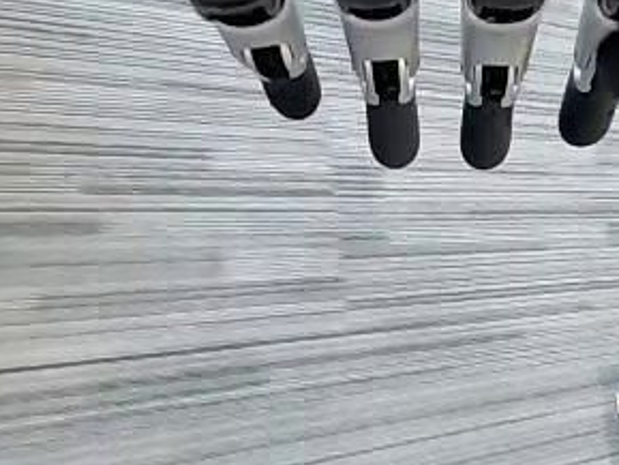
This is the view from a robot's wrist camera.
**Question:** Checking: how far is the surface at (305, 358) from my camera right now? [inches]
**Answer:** 22.3 inches

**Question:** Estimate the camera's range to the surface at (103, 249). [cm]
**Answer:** 53.3 centimeters

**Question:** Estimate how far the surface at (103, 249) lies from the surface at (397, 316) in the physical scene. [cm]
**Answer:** 24.3 centimeters

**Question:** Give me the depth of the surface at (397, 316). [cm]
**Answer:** 59.9 centimeters

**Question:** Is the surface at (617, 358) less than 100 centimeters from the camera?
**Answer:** yes

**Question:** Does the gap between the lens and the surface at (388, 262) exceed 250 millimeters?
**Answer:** yes

